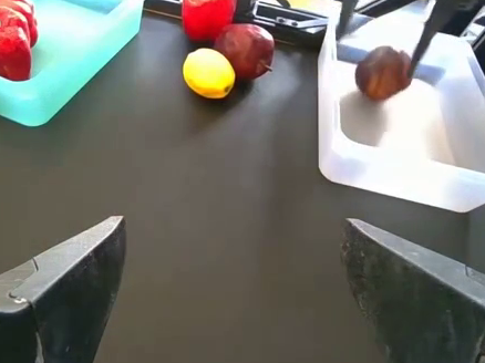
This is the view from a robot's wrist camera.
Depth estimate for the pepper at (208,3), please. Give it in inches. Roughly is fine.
19 in.
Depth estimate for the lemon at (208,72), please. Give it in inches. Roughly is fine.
16 in.
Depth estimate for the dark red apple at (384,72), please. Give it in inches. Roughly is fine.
17 in.
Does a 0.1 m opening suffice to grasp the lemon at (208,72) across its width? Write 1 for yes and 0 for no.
1
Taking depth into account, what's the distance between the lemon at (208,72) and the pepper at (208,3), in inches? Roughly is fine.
5 in.
